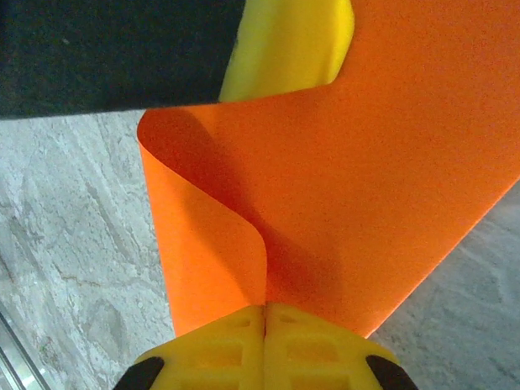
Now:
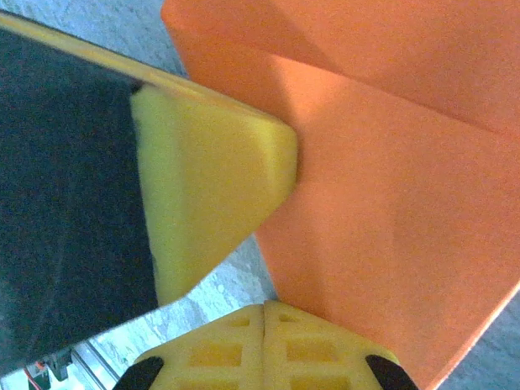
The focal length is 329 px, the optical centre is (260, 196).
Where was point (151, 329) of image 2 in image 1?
[76, 325]
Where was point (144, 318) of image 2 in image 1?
[72, 315]
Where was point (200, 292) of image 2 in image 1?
[123, 305]
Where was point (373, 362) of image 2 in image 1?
on the gripper
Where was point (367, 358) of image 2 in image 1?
on the gripper
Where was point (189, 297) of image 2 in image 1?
[114, 306]
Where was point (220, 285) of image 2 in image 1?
[140, 302]
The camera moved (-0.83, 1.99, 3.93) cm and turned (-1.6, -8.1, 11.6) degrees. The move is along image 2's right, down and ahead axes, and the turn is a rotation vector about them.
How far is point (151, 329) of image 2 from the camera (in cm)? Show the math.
Match in image 1: (76, 325)
Lens distortion: small
Without the rotation = (76, 325) rotated by (1.6, 8.1, -11.6) degrees = (160, 335)
Disparity in x = 160 - 151 = 9 px, too small to triangulate
Estimated depth ≈ 14.8 cm
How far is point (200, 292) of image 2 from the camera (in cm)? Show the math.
Match in image 1: (123, 305)
Lens distortion: small
Without the rotation = (123, 305) rotated by (1.6, 8.1, -11.6) degrees = (198, 310)
Disparity in y = 310 - 292 = 18 px
Pixels from centre = 310 - 196 = 114 px
Depth = (focal length * move down - pixels from centre * move ahead) / disparity = (329 * 1.99 - 114 * 3.93) / 18 = (654.71 - 448.02) / 18 = 206.69 / 18 = 11.5 cm
